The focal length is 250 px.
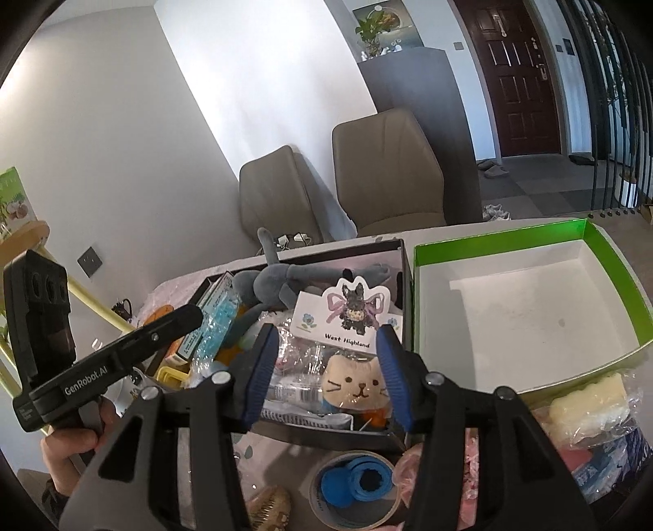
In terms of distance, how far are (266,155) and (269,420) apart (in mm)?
1269

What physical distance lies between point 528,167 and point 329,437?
275.9cm

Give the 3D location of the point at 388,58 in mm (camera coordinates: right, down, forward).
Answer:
(253, -871, 762)

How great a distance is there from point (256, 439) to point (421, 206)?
1033 mm

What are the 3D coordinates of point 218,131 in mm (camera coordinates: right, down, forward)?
(-625, -762, 1182)

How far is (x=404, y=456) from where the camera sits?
145 millimetres

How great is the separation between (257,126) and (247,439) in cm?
131.0

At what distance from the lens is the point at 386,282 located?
244mm

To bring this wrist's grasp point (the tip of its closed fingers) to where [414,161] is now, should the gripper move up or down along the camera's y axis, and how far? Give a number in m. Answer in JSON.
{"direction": "up", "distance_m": 0.462}

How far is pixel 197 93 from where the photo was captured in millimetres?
1029

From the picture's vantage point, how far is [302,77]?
90.7cm

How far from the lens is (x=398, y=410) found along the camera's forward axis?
7.3 cm

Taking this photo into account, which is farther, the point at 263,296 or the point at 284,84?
the point at 284,84

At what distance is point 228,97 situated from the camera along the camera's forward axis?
103.0 centimetres

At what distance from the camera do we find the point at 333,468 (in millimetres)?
164

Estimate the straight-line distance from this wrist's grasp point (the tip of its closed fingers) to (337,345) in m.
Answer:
0.070

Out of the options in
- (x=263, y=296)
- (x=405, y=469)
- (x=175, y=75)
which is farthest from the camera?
(x=175, y=75)

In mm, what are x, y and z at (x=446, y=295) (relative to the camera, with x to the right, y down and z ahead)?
(159, 40, 310)

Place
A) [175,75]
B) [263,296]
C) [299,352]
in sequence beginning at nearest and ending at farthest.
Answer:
[299,352], [263,296], [175,75]

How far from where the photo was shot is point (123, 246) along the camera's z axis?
2.421 ft

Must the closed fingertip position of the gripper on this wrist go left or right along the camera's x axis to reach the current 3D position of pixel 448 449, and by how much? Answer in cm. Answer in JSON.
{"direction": "right", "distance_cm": 2.9}

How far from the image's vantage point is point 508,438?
0.042 m

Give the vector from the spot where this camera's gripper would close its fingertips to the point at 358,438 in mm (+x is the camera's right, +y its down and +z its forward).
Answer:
(19, 76, 6)

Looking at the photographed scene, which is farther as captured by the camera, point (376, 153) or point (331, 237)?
point (331, 237)

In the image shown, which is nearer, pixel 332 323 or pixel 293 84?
pixel 332 323

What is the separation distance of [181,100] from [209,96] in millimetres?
161

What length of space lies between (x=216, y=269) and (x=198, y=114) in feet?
3.370
